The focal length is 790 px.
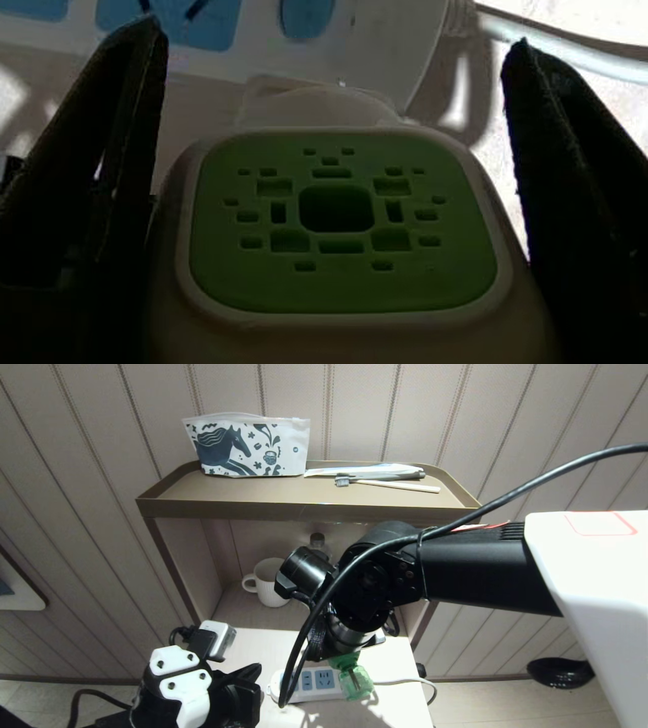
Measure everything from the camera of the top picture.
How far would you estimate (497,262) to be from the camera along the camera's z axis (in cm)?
8.8

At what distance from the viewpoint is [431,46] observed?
19.9 cm

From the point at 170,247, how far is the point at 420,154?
3.3 centimetres

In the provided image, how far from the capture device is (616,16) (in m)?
0.234

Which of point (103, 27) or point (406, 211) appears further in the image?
point (103, 27)

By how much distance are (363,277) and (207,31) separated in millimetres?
121

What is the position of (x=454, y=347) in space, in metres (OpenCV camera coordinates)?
(0.012, 0.016, 0.081)

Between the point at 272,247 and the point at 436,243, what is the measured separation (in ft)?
0.060

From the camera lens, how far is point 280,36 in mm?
194

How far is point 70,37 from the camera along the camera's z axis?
188 mm

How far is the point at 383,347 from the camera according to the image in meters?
0.080

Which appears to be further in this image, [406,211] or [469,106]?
[469,106]

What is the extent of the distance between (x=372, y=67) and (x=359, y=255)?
0.119 meters

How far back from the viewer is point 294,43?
0.640 ft

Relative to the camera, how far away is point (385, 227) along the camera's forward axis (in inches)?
3.54

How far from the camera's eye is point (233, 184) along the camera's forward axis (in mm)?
94

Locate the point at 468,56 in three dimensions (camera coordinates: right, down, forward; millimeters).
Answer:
(42, -37, 233)

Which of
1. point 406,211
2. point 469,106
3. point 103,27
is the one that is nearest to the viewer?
point 406,211

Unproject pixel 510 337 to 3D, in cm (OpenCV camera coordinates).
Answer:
(1.8, 1.5, 8.3)

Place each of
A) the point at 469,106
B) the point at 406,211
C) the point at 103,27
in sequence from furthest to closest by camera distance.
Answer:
the point at 469,106 → the point at 103,27 → the point at 406,211

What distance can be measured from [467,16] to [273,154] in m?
0.139
